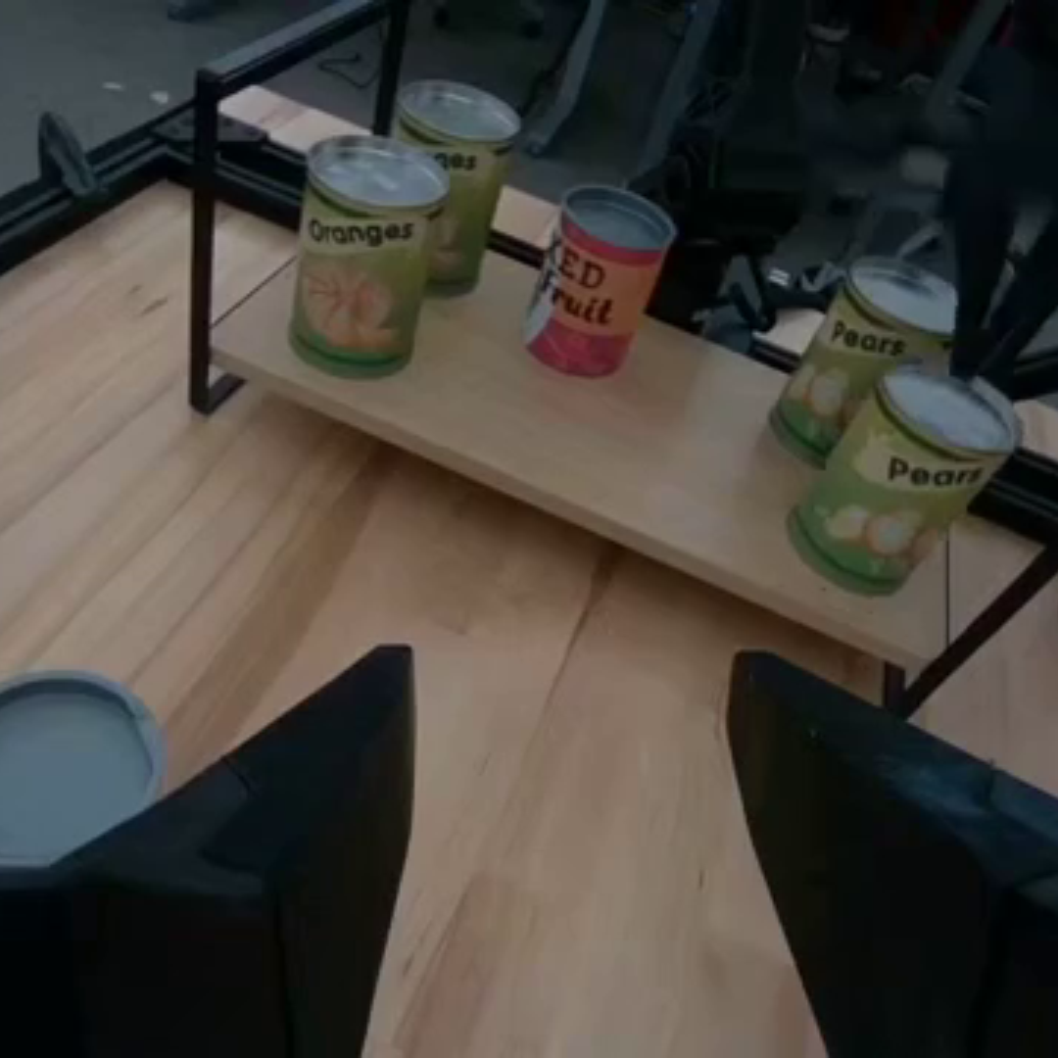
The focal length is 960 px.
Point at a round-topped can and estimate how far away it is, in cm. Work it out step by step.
Pixel: (609, 239)
Edges: (562, 368), (628, 192)
Apparent size = sqrt((628 - 562)^2 + (368 - 192)^2) = 188 px
Physical size ≈ 10.2 cm
Depth = focal length * physical size / apparent size = 960 * 10.2 / 188 = 52.1 cm
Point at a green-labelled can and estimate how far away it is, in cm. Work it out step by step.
Pixel: (459, 121)
Edges: (436, 292), (462, 85)
Apparent size = sqrt((462 - 436)^2 + (292 - 85)^2) = 209 px
Physical size ≈ 11.4 cm
Depth = focal length * physical size / apparent size = 960 * 11.4 / 209 = 52.4 cm
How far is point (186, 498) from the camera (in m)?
0.473
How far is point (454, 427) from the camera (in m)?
0.490
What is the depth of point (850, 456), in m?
0.447
